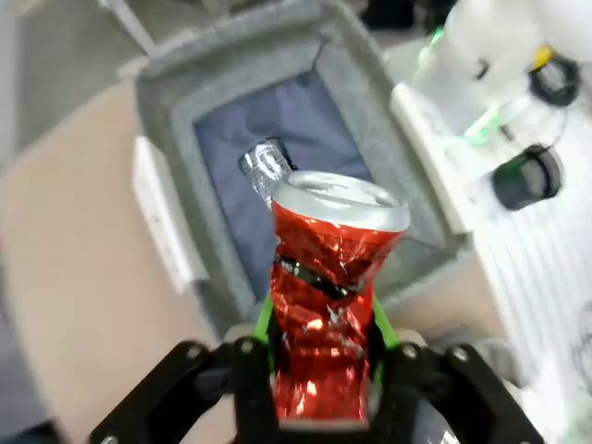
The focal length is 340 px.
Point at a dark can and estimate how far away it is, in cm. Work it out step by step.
Pixel: (263, 166)
Opposite edges: (252, 183), (288, 158)
Span in the image = sqrt((288 - 252)**2 + (183 - 158)**2) = 44 px
Physical span ~ 4.5 cm
Depth = focal length * physical span / span in the image = 340 * 4.5 / 44 = 34.8 cm
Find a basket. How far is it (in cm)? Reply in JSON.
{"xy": [177, 103], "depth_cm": 34.6}
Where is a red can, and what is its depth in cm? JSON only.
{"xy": [326, 305], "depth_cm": 11.8}
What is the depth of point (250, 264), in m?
0.34
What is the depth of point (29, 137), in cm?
137.7
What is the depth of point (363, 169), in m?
0.34
